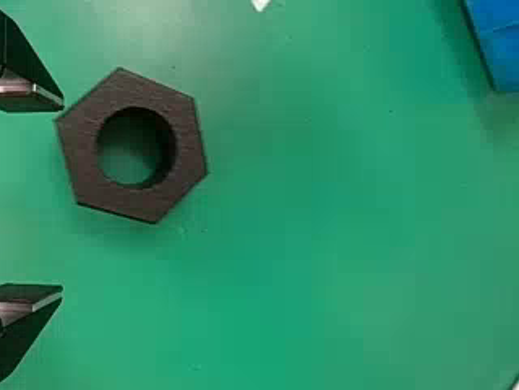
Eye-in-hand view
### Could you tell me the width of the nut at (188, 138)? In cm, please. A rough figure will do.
Best guess: 9 centimetres.

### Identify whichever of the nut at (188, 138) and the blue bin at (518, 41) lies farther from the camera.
the blue bin

